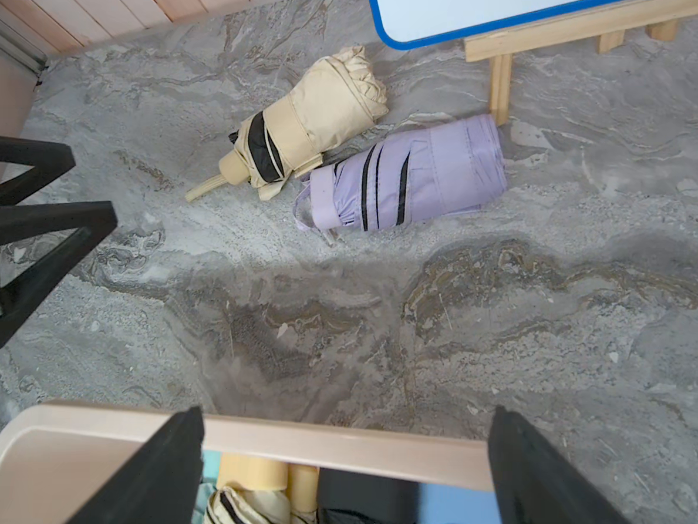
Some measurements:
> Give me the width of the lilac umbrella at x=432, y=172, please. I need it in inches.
roughly 3 inches
